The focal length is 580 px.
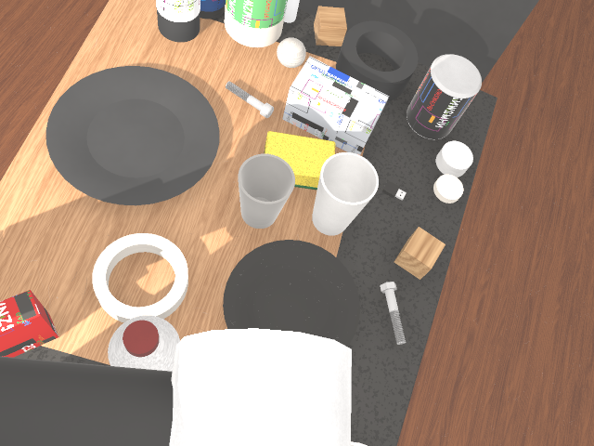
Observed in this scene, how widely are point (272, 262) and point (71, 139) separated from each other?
11.73 inches

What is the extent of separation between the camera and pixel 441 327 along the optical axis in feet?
5.709

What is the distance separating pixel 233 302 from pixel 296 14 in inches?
18.63

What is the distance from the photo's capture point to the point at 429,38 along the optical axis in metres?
1.126

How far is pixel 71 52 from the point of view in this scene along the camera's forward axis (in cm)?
194.6

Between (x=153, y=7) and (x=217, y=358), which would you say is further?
(x=153, y=7)

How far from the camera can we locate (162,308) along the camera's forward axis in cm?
66.6

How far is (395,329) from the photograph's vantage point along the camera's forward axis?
71.2 centimetres

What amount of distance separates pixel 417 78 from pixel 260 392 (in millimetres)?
791

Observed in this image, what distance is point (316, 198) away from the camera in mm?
711

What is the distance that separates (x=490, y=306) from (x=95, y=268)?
1.416 m

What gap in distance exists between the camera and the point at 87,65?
2.675 feet

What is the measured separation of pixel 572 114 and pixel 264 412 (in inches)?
91.58

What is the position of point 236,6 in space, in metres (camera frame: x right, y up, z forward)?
(-0.084, 0.301, 0.818)

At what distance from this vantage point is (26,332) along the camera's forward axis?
1.970 feet

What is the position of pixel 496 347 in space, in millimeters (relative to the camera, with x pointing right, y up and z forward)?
(609, -379, 1741)

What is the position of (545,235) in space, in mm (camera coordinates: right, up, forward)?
(850, -43, 1940)

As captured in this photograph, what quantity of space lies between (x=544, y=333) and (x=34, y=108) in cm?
173.0

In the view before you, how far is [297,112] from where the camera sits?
0.801 metres
